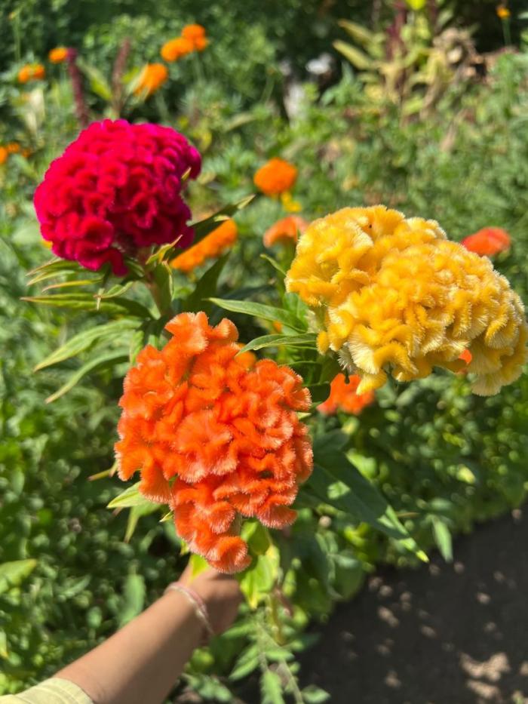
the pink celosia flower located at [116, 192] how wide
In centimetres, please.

Probably around 12.1 centimetres.

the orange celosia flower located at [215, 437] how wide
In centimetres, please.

Probably around 11.9 centimetres.

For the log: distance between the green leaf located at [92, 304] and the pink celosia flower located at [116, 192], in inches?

Just about 4.2 inches.

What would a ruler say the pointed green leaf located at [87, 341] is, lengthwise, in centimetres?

It comes to about 8.8 centimetres.

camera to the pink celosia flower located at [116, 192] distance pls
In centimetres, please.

Roughly 57.0 centimetres.

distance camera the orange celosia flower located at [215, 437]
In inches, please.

Looks like 19.4 inches.

